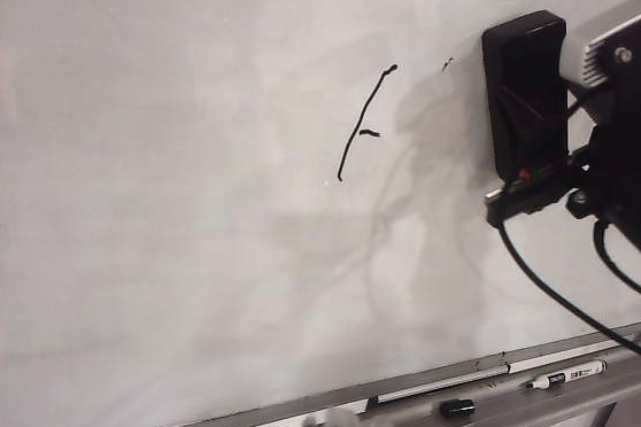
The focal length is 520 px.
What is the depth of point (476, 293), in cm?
50.3
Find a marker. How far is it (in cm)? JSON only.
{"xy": [568, 373], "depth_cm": 62.0}
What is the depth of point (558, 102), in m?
0.38
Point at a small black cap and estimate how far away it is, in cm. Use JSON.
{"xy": [457, 409], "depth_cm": 53.0}
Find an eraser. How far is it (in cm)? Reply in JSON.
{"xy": [524, 95], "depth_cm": 36.6}
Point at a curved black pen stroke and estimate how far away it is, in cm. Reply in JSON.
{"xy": [358, 123], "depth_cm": 34.6}
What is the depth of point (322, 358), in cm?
44.2
